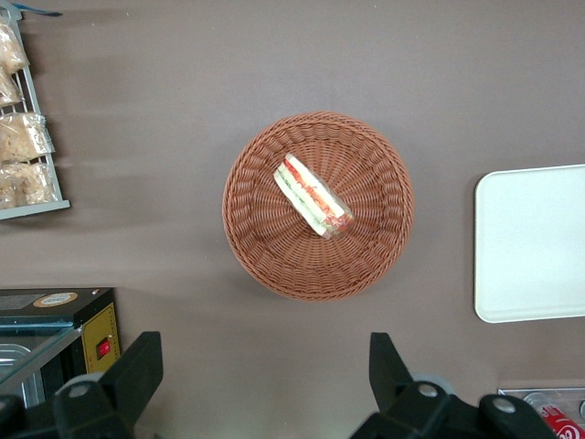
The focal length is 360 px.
How far is the spot at pixel (x=54, y=214) from where the picture was taken? No need to be exact.
24 inches

How far does the camera sit from the spot at pixel (x=346, y=43)? No need to be exact.
22 inches

Which one is more distant from the lens: the spot at pixel (x=475, y=225) or the spot at pixel (x=317, y=194)?
the spot at pixel (x=475, y=225)

Is the camera more than 40 inches away from the spot at pixel (x=531, y=379)?
no

